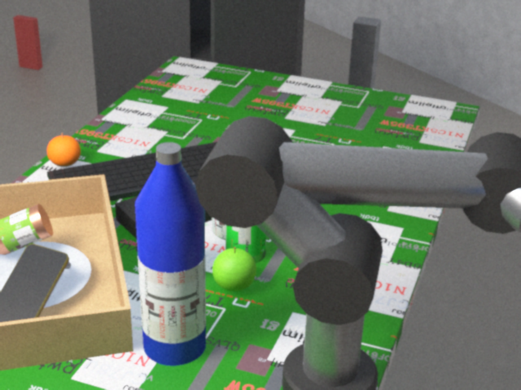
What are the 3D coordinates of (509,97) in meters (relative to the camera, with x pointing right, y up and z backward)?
(1.199, 0.473, -4.147)

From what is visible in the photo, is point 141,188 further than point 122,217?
Yes

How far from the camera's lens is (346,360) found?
1074mm

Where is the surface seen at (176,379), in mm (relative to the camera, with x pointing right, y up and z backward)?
(-112, -246, -1148)

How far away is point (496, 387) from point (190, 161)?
4.345 ft

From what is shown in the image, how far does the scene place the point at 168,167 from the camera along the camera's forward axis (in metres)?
1.048

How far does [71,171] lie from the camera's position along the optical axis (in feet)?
5.245

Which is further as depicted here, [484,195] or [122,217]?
[122,217]

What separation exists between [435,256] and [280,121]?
139.2cm

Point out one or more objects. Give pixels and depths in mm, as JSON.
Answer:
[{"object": "phone", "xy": [31, 283], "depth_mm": 1243}]

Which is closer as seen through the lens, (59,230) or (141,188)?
(59,230)

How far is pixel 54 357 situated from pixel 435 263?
6.752 feet

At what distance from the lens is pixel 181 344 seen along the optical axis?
1153 mm

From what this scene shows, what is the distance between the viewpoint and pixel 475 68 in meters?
4.272

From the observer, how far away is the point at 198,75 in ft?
6.748

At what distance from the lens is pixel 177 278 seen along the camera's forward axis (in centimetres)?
109.8

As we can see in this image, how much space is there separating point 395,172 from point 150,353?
0.423 m

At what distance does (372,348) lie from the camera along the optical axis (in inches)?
47.75
